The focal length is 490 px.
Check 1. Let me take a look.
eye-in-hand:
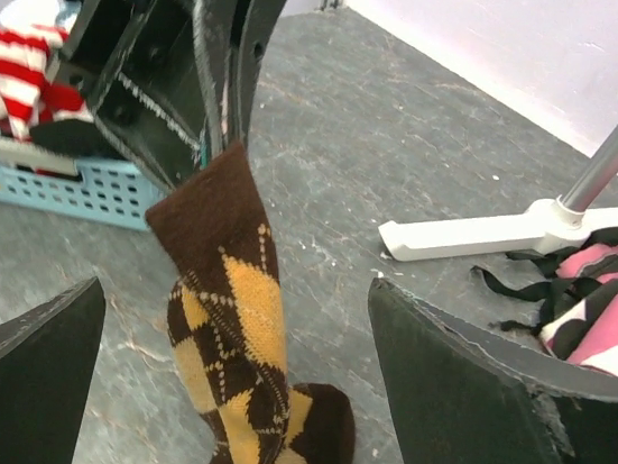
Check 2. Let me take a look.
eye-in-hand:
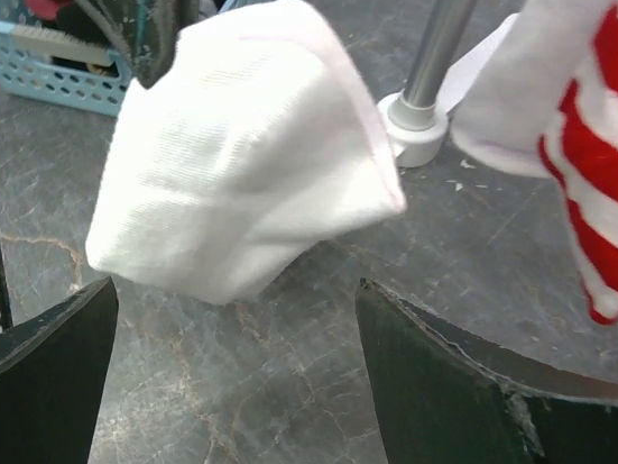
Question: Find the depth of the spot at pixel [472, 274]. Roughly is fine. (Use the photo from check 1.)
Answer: approximately 467 mm

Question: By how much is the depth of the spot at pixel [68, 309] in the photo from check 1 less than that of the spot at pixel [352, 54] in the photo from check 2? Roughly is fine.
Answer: 360 mm

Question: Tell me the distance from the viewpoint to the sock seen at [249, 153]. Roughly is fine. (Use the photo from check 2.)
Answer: approximately 135 mm

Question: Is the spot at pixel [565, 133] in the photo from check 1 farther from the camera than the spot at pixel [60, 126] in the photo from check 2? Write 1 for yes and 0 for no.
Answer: 1

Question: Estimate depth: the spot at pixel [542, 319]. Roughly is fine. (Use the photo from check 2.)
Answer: approximately 329 mm

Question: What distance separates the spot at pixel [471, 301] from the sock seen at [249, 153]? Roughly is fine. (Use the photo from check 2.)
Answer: approximately 239 mm

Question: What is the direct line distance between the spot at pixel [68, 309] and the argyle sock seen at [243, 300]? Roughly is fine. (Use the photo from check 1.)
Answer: approximately 62 mm

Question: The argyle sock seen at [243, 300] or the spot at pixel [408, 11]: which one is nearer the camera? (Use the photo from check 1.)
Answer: the argyle sock seen at [243, 300]

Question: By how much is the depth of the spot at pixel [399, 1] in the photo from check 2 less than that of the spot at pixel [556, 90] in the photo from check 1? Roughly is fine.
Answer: 161 mm

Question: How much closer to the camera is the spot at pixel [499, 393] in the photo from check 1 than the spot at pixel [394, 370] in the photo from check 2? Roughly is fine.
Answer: 36 mm

